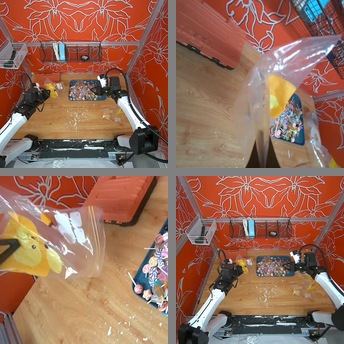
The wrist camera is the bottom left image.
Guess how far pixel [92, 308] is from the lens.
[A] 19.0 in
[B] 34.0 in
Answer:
A
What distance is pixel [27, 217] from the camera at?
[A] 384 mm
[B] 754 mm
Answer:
A
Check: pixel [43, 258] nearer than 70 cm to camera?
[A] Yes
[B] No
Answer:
A
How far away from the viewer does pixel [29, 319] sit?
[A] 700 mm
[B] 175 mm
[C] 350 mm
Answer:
A
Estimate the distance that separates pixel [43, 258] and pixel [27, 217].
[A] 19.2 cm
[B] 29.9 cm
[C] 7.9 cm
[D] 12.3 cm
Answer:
C
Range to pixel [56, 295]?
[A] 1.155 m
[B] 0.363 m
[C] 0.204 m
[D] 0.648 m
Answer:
D
